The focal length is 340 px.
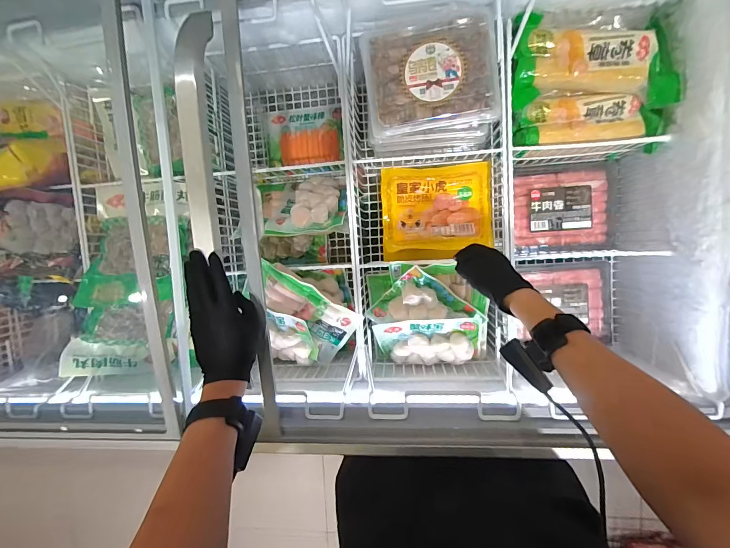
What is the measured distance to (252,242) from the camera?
489mm

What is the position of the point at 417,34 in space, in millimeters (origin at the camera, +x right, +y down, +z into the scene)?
(85, -391, 557)

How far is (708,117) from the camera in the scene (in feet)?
1.620

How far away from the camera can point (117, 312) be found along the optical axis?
26.83 inches

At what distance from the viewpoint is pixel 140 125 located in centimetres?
72.0

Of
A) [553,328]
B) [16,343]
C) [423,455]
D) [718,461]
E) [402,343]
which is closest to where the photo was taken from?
[718,461]

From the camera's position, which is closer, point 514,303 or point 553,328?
point 553,328

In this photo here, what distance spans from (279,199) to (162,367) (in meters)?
0.402

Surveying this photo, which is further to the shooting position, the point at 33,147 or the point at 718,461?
the point at 33,147

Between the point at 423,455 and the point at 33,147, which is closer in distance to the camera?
the point at 423,455

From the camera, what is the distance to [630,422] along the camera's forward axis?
32.4 cm

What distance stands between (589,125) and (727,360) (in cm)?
42.3

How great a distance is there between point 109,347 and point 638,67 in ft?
3.567

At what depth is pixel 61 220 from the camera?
0.677 metres

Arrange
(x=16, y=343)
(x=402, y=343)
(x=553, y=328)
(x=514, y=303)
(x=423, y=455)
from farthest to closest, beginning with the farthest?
1. (x=16, y=343)
2. (x=402, y=343)
3. (x=423, y=455)
4. (x=514, y=303)
5. (x=553, y=328)

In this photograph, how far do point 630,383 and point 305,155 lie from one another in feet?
2.276

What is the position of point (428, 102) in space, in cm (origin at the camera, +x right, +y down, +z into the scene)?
(10.3, -28.0, 55.9)

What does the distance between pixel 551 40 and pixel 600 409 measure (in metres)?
0.562

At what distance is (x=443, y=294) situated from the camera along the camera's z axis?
24.99 inches

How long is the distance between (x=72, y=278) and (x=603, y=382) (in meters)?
0.893

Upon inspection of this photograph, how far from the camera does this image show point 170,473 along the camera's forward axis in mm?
331

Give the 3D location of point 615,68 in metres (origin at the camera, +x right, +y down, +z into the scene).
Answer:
(0.411, -0.336, 0.558)

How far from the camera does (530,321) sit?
419mm
